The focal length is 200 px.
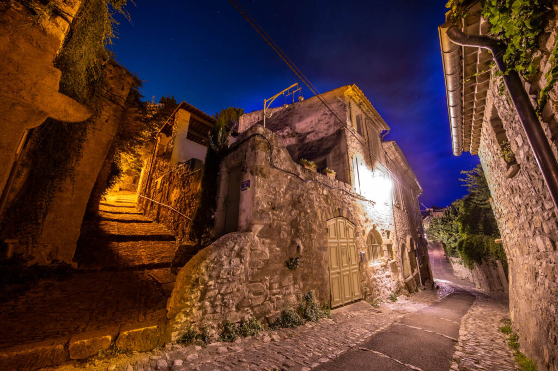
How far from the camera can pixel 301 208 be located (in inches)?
215

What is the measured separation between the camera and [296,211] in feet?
17.5

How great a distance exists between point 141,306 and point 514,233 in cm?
723

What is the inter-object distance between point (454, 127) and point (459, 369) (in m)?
4.76

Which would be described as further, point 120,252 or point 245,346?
point 120,252

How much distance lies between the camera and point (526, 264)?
3.57m

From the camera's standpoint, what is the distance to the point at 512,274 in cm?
489

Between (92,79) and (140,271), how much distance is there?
193 inches

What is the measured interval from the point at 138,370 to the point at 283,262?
2.95 meters

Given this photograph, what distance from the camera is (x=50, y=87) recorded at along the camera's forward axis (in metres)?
3.24

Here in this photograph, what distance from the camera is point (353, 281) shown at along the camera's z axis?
21.9ft

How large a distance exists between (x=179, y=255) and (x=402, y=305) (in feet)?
26.3

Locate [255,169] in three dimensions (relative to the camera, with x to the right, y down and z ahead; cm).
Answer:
(-56, -38, 477)

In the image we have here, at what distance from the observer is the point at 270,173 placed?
4.97m

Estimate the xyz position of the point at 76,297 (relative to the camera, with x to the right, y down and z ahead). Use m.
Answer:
(-3.55, 1.97, 3.56)

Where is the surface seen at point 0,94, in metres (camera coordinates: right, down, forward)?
(-3.78, -1.24, 2.76)

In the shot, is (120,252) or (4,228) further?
(120,252)

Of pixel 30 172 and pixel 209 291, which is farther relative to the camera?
pixel 30 172

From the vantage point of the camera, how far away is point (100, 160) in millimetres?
5477

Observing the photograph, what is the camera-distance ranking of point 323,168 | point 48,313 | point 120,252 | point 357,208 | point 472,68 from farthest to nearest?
point 323,168 → point 357,208 → point 120,252 → point 472,68 → point 48,313

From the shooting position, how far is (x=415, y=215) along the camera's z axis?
16.1m

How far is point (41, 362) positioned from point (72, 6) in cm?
540

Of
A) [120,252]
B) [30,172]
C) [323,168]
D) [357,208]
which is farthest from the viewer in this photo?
[323,168]
